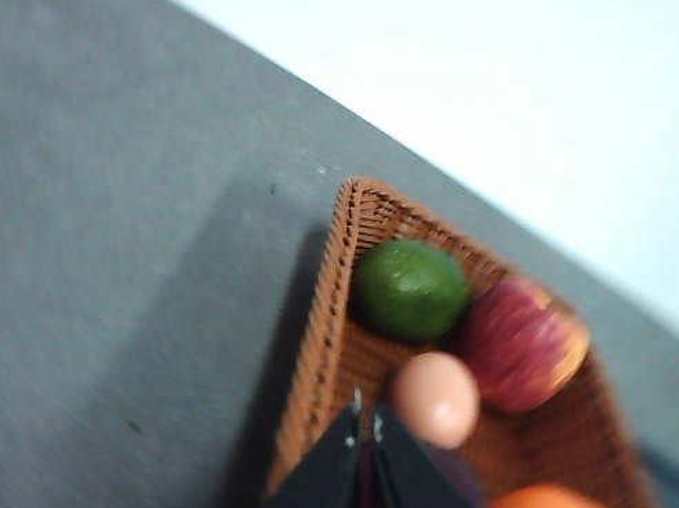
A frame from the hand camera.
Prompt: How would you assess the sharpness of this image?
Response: The image is rather soft, with noticeable blur, particularly towards the lower right.

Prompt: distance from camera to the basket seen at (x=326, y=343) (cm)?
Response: about 24.9 centimeters

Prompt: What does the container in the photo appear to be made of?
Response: It appears to be made of woven wicker or a similar wicker-like material.

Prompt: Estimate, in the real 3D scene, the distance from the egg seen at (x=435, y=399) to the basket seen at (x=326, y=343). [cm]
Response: about 7.7 centimeters

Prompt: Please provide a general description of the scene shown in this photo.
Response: A brown basket rests on a grey surface and holds several items, including a green fruit, a red and yellow fruit, and a light brown egg. Part of an orange item is visible near the bottom edge, along with the dark tips of a gripper. A bright, pale area fills the upper right of the view.

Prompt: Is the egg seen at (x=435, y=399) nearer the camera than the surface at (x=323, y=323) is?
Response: no

